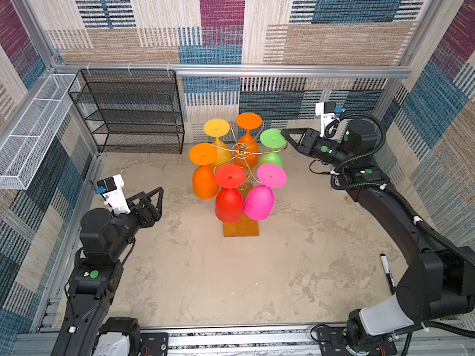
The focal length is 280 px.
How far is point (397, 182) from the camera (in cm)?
105.1
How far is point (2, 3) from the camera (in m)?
0.746
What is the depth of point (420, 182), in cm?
93.2
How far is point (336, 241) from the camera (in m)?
0.948
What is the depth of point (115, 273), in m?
0.542
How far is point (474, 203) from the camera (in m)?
0.729
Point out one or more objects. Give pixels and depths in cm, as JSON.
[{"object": "red plastic wine glass", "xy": [229, 204], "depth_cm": 75.8}, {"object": "pink plastic wine glass", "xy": [258, 206], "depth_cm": 78.4}, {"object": "yellow plastic wine glass", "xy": [217, 128], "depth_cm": 80.6}, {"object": "gold wire glass rack", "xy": [242, 227], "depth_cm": 96.1}, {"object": "black mesh shelf unit", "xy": [124, 111], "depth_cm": 112.6}]
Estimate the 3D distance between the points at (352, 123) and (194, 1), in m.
0.569
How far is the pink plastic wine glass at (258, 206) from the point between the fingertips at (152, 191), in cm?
29.4
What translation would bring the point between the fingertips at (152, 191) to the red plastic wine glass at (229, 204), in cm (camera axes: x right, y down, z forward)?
20.1, 3.9, 3.2
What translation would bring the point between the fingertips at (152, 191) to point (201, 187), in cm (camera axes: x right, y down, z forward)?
12.2, -0.5, 7.8
